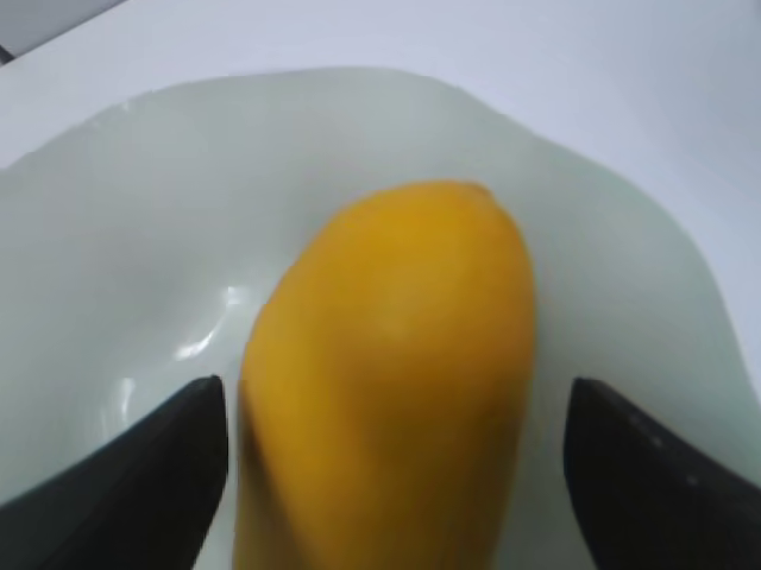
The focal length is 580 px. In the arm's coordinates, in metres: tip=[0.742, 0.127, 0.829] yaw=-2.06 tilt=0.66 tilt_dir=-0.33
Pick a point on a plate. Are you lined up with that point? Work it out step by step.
Plate: at (132, 214)
Going straight down, the gripper lands at: (391, 417)
Offset right in the picture ≈ -0.069 m
Offset up in the picture ≈ 0.051 m
Picture right, in the arm's axes = (cos(yaw), sin(yaw)) = (cos(-2.06), sin(-2.06)) = (-0.470, -0.883)
Picture up, in the arm's axes = (-sin(yaw), cos(yaw)) = (0.883, -0.470)
Move = offset right · picture right + offset up · picture up = -0.069 · (-0.470, -0.883) + 0.051 · (0.883, -0.470) = (0.077, 0.037) m
Goal = tip + move = (0.742, 0.127) + (0.077, 0.037) = (0.819, 0.164) m
Length of the move = √(0.077² + 0.037²) = 0.085 m
Lined up (within 0.02 m)? 0.085 ≥ 0.02, so no
